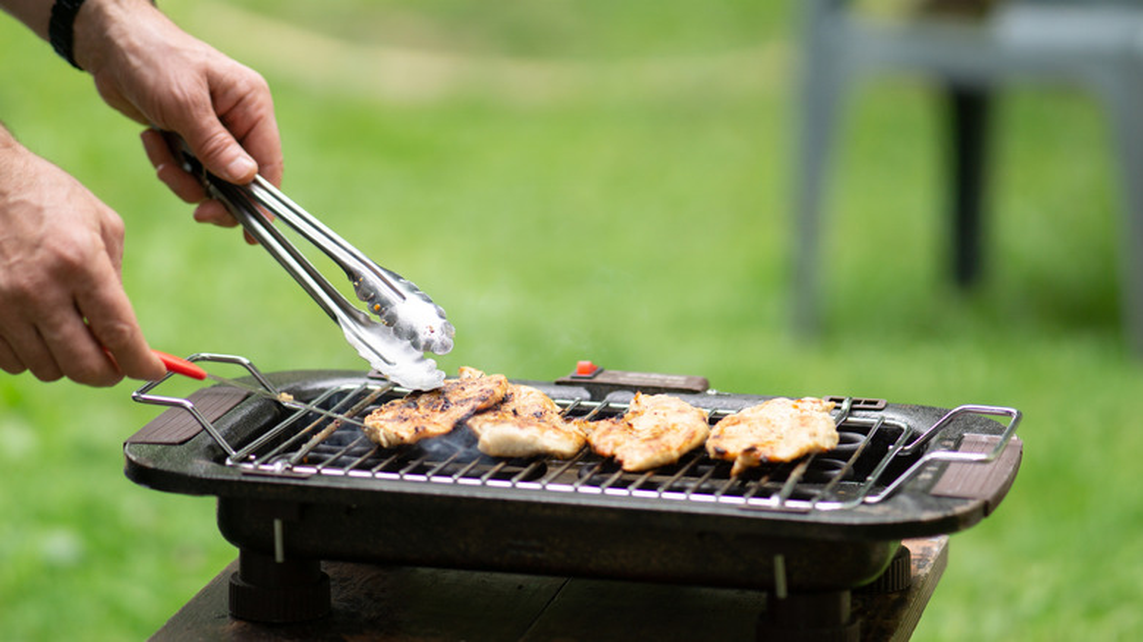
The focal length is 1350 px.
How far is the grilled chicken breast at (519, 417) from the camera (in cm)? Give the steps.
Endpoints: (466, 424), (580, 426)
True span ≈ 18.3 cm
Span in pixels = √((580 - 466)² + (426 - 424)²) = 114 px
Depth = focal length · true span / span in pixels = 1350 · 18.3 / 114 = 216.7 cm
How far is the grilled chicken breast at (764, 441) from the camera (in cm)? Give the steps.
Endpoints: (706, 451), (833, 417)
True span ≈ 21.2 cm
Span in pixels = √((833 - 706)² + (451 - 417)²) = 131 px
Depth = focal length · true span / span in pixels = 1350 · 21.2 / 131 = 218.5 cm
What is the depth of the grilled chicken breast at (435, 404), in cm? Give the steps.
Endpoints: (370, 439), (505, 377)
True span ≈ 25.3 cm
Span in pixels = √((505 - 370)² + (439 - 377)²) = 149 px
Depth = focal length · true span / span in pixels = 1350 · 25.3 / 149 = 229.2 cm
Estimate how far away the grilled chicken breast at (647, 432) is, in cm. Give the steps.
Endpoints: (584, 428), (710, 428)
True span ≈ 20.6 cm
Span in pixels = 710 - 584 = 126 px
Depth = focal length · true span / span in pixels = 1350 · 20.6 / 126 = 220.7 cm
